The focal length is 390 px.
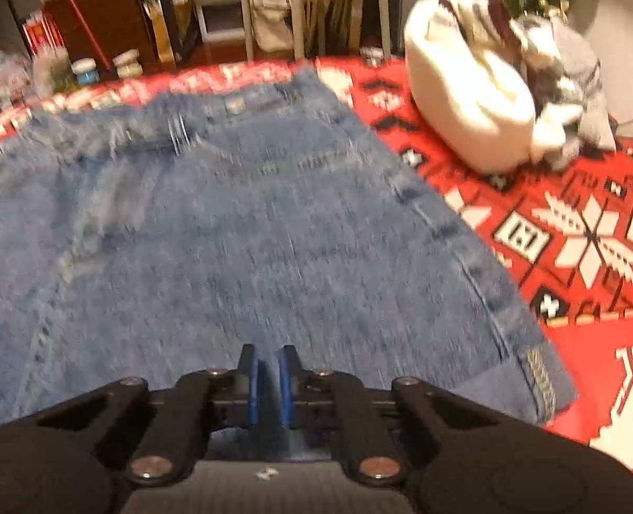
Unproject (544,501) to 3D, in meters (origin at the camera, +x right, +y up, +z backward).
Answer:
(0.035, -0.035, -0.042)

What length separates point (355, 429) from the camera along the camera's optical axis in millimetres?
69

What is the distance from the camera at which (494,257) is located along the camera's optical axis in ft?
0.677

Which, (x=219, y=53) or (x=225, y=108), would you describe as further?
(x=219, y=53)

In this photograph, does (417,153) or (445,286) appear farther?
(417,153)

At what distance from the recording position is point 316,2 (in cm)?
136.4

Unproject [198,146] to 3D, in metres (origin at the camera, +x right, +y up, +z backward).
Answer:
(-0.087, 0.083, -0.271)

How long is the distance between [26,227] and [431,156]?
30.8 centimetres

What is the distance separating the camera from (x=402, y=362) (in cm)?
17.3

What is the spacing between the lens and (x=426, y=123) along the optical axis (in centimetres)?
30.8

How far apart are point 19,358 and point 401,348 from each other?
0.680 ft

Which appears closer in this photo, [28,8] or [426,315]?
[426,315]

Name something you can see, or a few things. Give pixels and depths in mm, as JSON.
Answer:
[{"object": "jeans", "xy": [239, 240], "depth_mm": 216}]

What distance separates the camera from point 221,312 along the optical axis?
7.39 inches

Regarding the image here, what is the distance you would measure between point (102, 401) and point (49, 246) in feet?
0.653

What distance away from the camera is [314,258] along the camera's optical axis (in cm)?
20.8

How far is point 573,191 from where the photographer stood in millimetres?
258

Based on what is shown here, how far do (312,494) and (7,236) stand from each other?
290 mm
